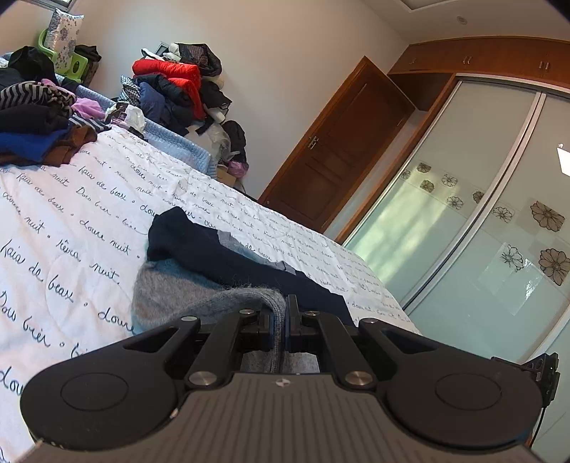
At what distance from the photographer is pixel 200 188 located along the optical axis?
2.395ft

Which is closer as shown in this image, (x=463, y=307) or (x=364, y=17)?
(x=463, y=307)

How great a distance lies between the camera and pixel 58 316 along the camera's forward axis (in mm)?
193

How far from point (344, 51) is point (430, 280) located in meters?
2.426

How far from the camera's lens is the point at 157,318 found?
284 mm

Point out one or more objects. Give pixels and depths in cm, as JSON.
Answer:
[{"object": "white bedspread", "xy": [71, 221], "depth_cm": 30.0}, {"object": "wooden door", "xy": [338, 142], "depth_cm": 272.3}, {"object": "red jacket", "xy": [171, 74], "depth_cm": 150.0}]

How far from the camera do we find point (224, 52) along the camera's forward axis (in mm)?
2034

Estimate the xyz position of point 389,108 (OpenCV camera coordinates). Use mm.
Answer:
(1239, -1511, 2641)

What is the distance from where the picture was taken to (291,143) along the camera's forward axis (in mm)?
2658

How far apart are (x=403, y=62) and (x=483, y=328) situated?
2.757 m

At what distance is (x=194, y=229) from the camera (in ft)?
1.519

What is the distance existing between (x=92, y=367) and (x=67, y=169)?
1.630 feet

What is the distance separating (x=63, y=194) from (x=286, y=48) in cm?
258.6

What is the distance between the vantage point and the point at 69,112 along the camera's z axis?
0.418 metres

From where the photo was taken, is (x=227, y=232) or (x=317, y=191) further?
(x=317, y=191)

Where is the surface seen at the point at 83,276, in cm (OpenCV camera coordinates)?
(-24.0, 4.4, 25.5)

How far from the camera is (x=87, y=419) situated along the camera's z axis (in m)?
0.037

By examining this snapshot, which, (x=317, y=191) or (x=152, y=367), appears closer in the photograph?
(x=152, y=367)
